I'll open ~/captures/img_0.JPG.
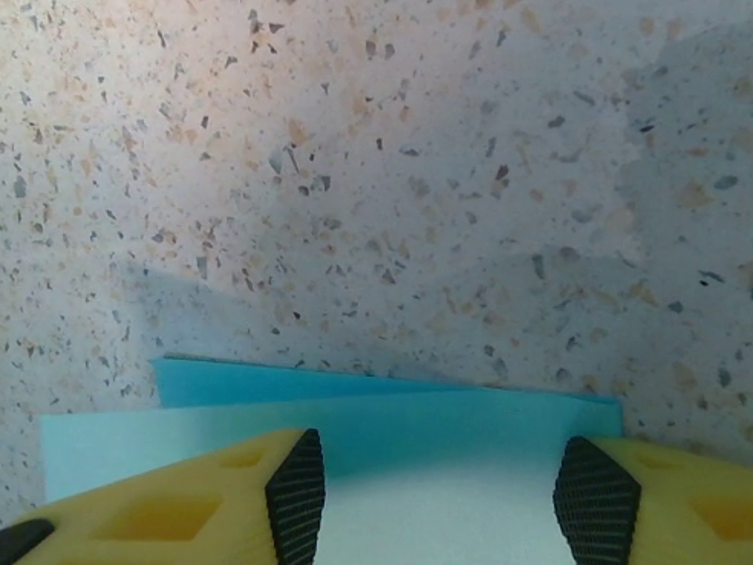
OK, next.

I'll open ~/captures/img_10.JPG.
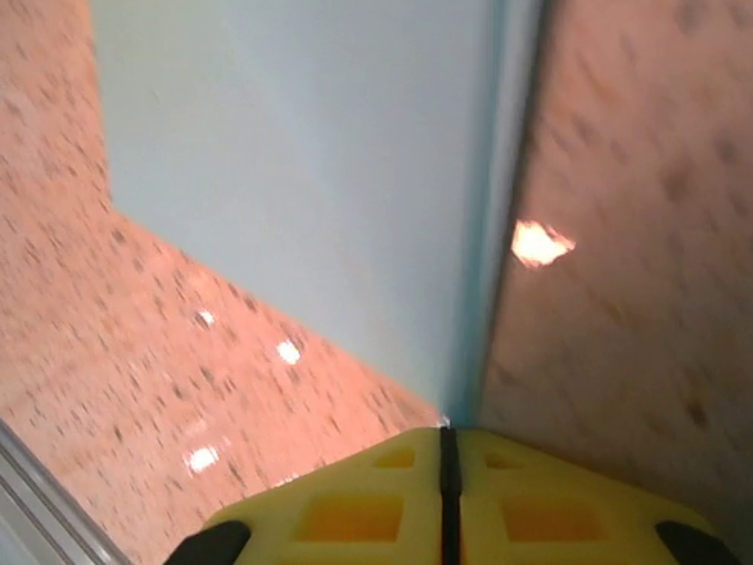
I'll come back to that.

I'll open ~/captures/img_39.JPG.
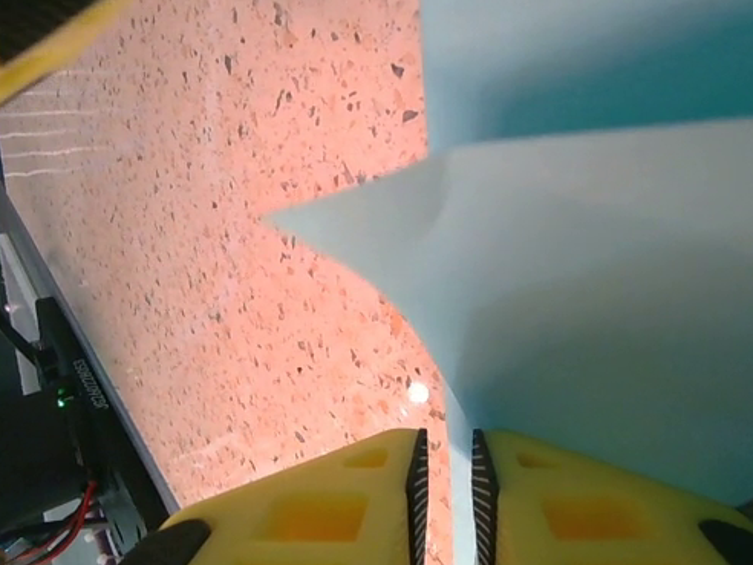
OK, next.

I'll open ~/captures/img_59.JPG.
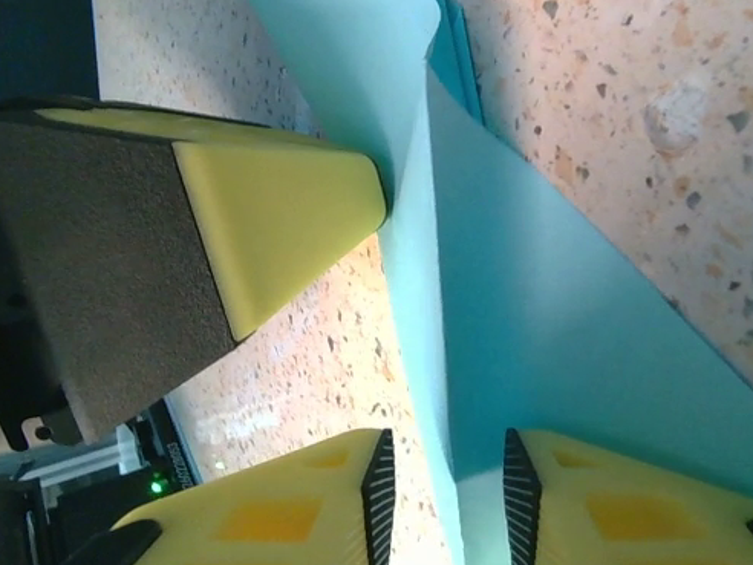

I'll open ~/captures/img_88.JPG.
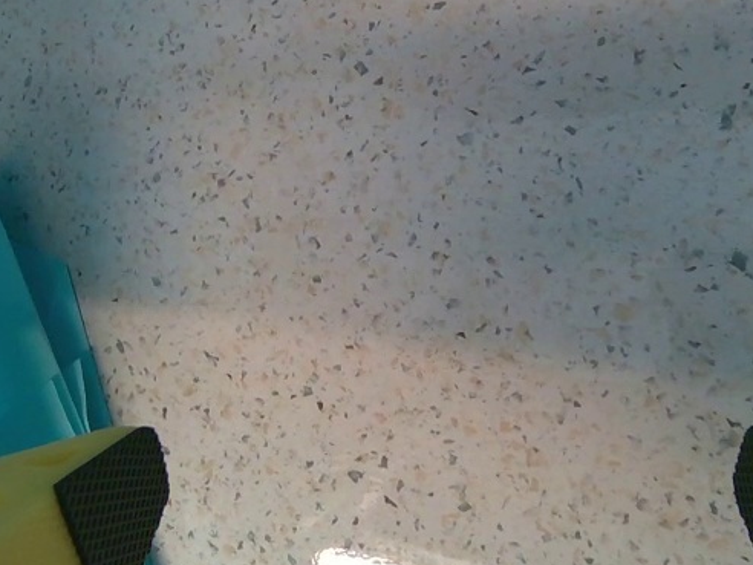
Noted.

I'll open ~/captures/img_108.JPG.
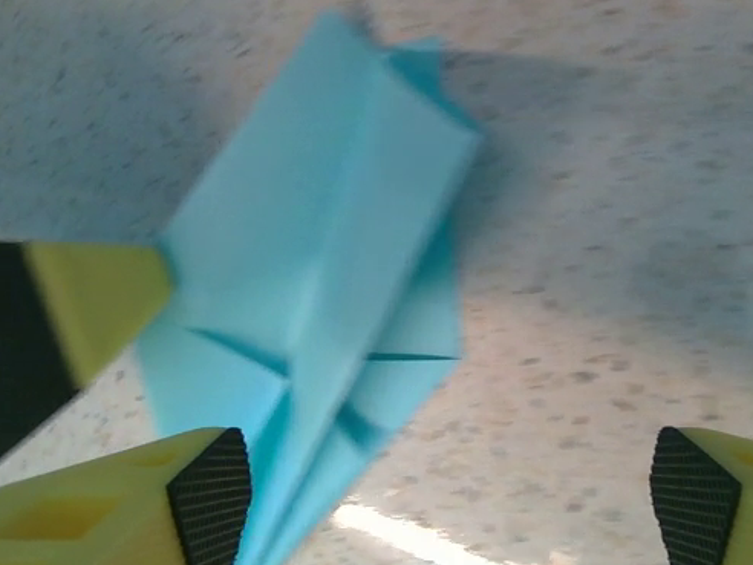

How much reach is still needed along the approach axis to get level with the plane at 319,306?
About 0.081 m along the axis.

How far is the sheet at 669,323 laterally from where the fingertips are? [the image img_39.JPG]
Approximately 0.023 m to the right.

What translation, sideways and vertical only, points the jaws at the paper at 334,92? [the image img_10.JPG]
Needs 0.017 m to the left and 0.053 m up to point at the paper at 334,92.

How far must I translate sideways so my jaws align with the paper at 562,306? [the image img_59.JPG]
Something like 0.017 m to the right.

